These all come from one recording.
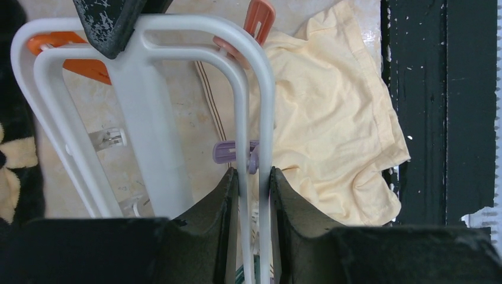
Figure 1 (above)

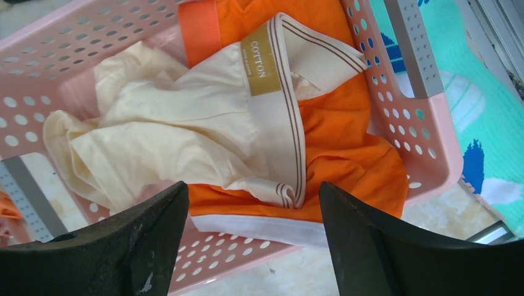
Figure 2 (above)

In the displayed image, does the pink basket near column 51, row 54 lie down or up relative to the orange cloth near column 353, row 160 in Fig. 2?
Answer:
up
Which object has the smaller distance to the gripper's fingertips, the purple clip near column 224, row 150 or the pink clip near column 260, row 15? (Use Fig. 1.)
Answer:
the purple clip
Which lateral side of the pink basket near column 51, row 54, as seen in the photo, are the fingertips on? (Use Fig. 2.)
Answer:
right
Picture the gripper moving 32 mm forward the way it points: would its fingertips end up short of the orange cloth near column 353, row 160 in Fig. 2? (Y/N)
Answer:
Y
